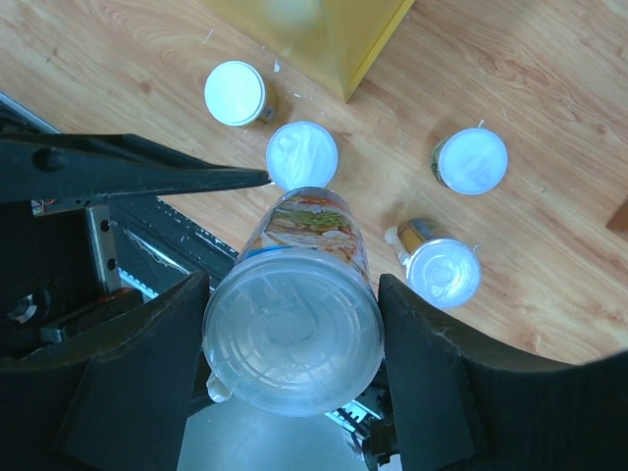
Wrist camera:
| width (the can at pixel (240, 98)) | 80 mm |
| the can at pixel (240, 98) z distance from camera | 405 mm |
